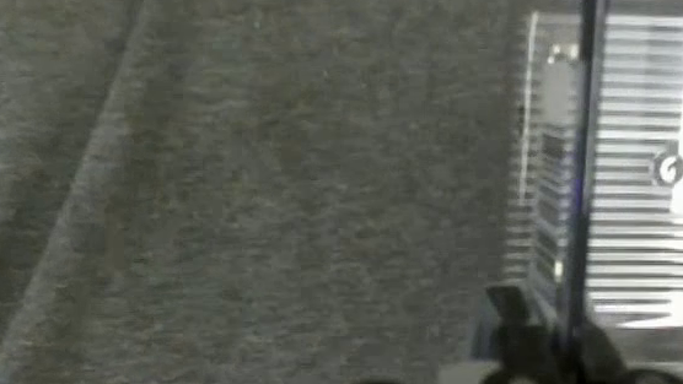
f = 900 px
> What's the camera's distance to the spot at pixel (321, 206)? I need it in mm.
286 mm
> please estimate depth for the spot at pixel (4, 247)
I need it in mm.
270 mm
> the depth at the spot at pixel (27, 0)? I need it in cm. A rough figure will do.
28 cm
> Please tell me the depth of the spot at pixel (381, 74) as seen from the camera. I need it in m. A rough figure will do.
0.30 m
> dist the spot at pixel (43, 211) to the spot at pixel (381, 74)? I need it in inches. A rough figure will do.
4 in
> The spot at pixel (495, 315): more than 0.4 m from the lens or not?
No
